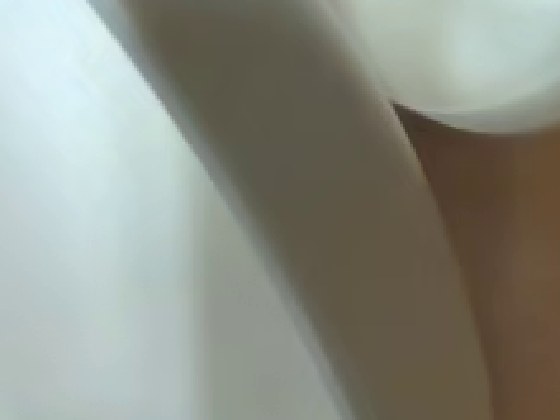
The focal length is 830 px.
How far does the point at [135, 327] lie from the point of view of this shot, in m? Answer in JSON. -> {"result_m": 0.139}
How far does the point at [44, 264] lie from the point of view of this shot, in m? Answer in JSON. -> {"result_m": 0.145}
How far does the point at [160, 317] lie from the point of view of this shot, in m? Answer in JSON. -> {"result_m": 0.136}
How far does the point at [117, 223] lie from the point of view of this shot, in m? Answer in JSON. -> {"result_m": 0.134}
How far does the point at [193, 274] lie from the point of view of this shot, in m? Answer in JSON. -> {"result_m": 0.129}
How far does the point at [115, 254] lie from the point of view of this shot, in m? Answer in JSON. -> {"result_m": 0.136}
